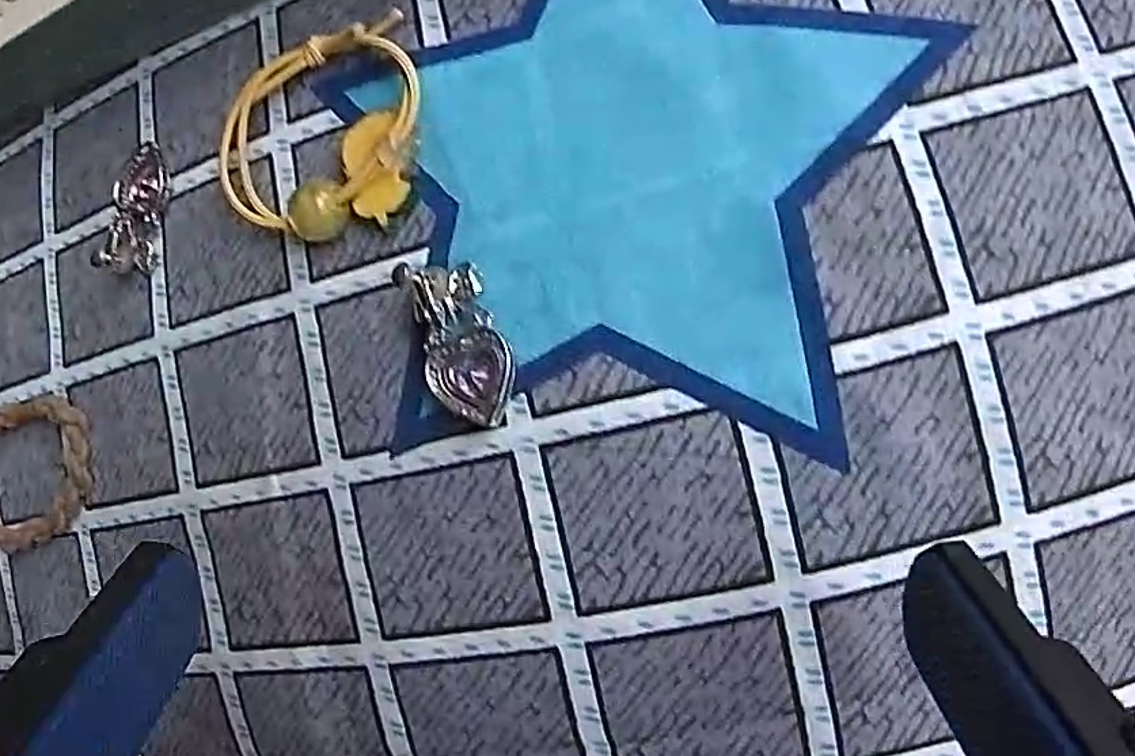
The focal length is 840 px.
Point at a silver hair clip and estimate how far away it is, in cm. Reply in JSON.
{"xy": [469, 369], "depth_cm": 16.1}
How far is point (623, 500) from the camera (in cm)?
15.3
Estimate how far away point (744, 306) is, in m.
0.151
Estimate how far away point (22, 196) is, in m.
0.217
